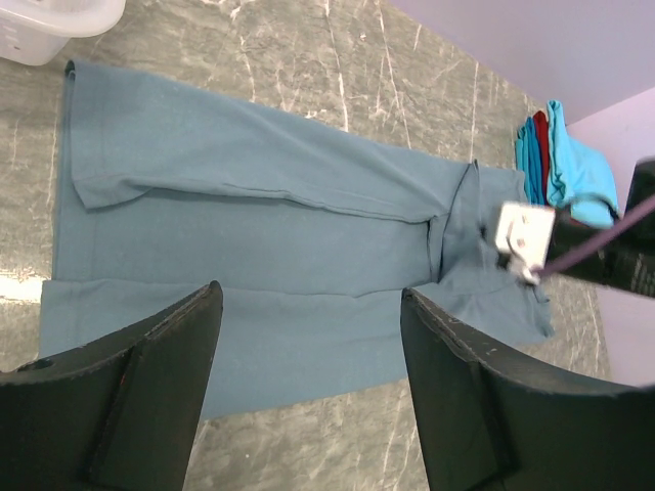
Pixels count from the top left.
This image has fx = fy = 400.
how much further forward from fingertips to the basket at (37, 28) Roughly 14.3 cm.
Need the left-right offset of the basket wrt the fingertips. 15.0 cm left, roughly.
